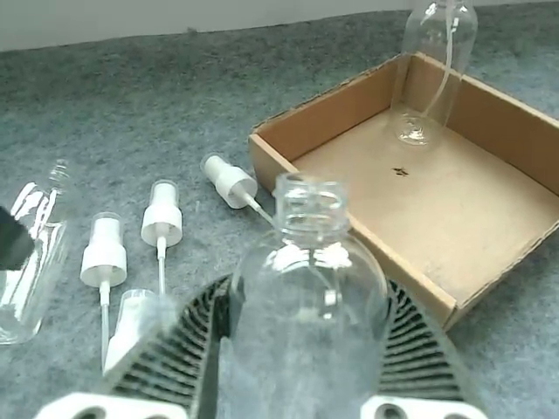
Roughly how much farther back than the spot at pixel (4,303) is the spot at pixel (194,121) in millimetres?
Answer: Around 99 mm.
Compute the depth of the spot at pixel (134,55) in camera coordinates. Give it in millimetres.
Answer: Around 387 mm.
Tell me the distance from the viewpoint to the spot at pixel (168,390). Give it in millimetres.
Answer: Around 78 mm.
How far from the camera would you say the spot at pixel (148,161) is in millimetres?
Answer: Around 291 mm.
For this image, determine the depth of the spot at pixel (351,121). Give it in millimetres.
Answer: Around 301 mm.
